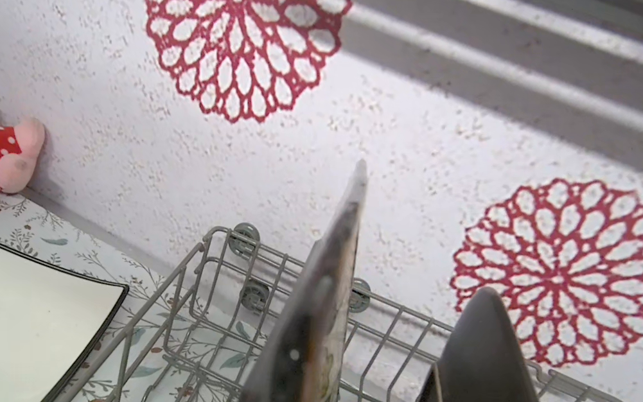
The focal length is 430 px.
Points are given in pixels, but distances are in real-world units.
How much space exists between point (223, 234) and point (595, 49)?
0.358 metres

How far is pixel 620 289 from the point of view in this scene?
41.0 cm

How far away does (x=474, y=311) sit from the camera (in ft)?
0.725

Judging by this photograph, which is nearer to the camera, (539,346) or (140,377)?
(140,377)

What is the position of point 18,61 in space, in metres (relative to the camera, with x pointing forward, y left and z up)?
(0.493, 0.368, 0.157)

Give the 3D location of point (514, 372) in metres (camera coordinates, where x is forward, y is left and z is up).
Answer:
(0.167, -0.069, -0.060)

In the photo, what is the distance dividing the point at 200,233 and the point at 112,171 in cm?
13.1

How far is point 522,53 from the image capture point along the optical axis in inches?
15.07

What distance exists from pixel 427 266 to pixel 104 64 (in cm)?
39.9

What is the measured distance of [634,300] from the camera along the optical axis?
0.409 meters

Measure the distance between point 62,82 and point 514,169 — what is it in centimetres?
48.4

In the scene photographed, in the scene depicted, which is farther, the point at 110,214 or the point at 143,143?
the point at 110,214

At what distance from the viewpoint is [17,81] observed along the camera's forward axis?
0.501 meters

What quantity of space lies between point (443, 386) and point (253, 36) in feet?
1.113

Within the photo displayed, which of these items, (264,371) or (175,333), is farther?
(175,333)

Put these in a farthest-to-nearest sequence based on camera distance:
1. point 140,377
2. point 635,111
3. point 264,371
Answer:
point 635,111 → point 140,377 → point 264,371

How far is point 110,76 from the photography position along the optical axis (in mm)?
470

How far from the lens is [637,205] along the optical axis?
39.1 centimetres

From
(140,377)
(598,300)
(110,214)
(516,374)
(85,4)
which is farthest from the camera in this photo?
(110,214)

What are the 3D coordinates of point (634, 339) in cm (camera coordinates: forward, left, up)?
(41.7, -26.8, -11.8)

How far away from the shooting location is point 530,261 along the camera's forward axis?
0.421 m

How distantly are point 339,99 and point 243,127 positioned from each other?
0.333ft

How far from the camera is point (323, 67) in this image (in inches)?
16.50
